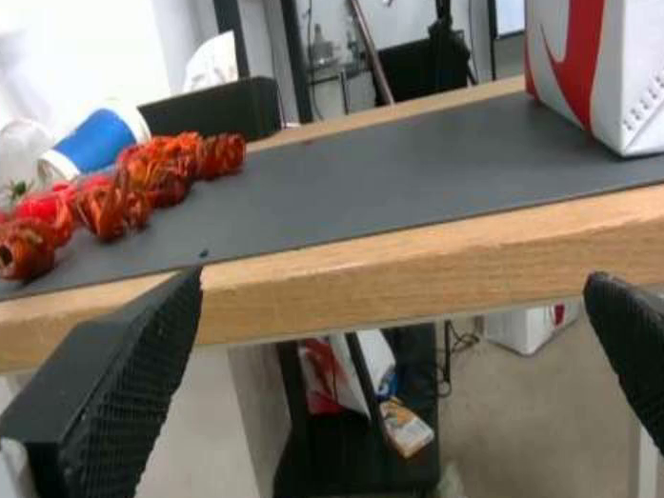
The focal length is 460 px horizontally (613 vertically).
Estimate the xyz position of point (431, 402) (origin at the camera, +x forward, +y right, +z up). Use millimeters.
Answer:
(1310, 285, -331)

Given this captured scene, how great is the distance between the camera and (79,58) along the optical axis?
0.92 meters

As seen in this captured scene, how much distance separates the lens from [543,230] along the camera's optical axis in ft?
0.61

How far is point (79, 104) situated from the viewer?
947 millimetres

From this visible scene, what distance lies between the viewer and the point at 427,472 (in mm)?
1121

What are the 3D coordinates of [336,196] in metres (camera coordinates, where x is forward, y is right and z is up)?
(0.306, 0.003, 0.026)

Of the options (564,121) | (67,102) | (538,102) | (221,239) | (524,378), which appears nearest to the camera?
(221,239)

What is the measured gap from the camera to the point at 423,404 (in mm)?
1308

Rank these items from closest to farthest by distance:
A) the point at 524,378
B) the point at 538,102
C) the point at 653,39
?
the point at 653,39 → the point at 538,102 → the point at 524,378

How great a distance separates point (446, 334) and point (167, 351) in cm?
161.6

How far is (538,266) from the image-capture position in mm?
186

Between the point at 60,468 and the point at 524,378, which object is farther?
the point at 524,378

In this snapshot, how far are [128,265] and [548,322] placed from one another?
1527 millimetres

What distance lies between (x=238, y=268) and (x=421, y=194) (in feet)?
0.35

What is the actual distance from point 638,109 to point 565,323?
1540mm

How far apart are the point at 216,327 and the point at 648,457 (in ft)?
2.92

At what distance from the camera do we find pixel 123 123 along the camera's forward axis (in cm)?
61.0

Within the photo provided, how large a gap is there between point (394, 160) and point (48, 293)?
24.6 centimetres

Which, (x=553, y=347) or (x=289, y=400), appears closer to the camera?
(x=289, y=400)

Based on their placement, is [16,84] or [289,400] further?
[289,400]

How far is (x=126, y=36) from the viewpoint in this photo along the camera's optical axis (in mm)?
892

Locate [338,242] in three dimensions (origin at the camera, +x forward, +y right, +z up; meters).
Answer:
(0.231, 0.004, 0.002)

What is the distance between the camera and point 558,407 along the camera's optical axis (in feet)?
4.19
